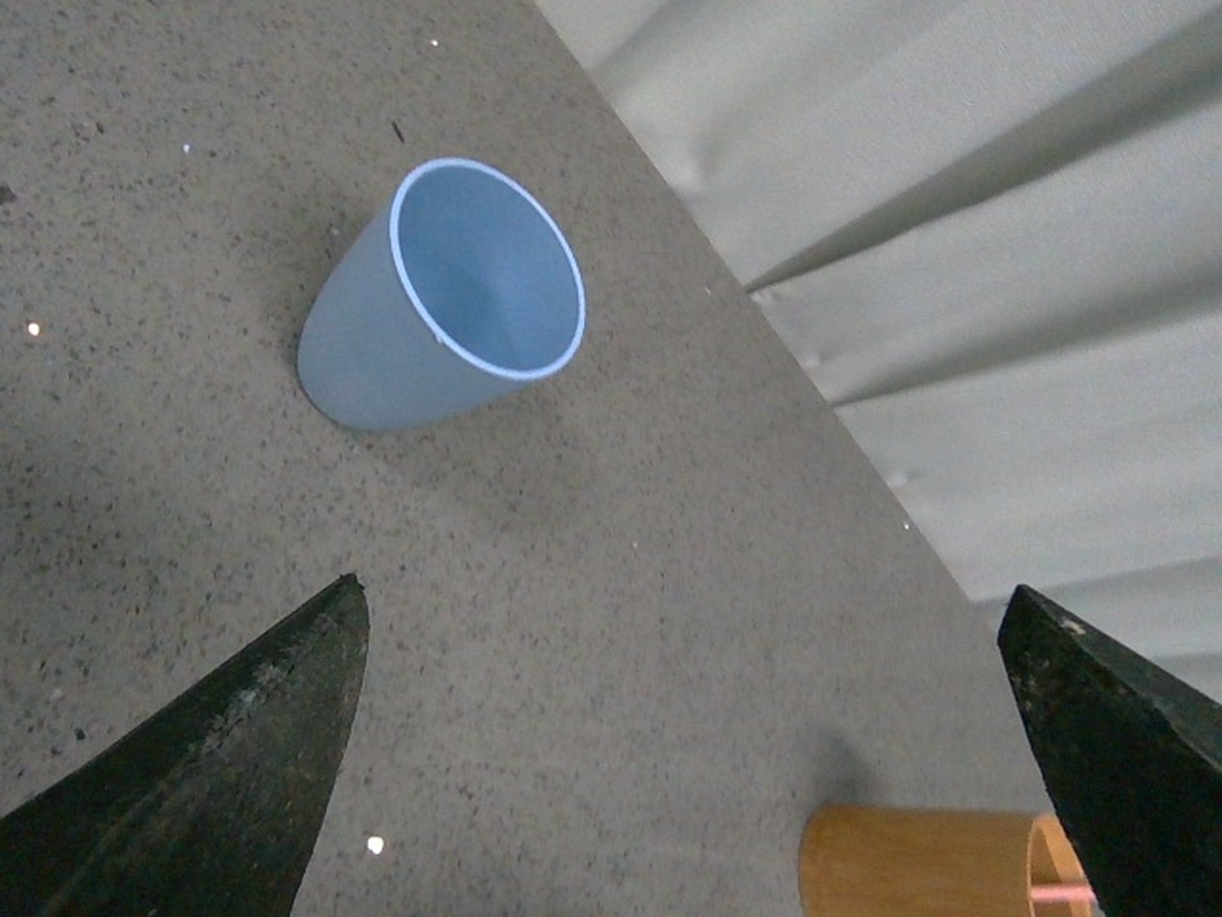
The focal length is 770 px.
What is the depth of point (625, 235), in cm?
49.8
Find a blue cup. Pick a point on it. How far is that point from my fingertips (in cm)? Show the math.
Where the fingertips would meet: at (676, 631), depth ≈ 10.2 cm
Blue cup: at (451, 306), depth ≈ 32.1 cm
Ahead = object depth - fingertip depth = 32.1 - 10.2 = 21.9 cm
Right of the fingertips ≈ -7.5 cm
Down from the fingertips ≈ -9.0 cm
Total distance = √(ahead² + right² + down²) = √(21.9² + (-7.5)² + (-9.0)²) = 24.8 cm
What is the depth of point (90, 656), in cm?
23.5
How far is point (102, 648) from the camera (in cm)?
23.7
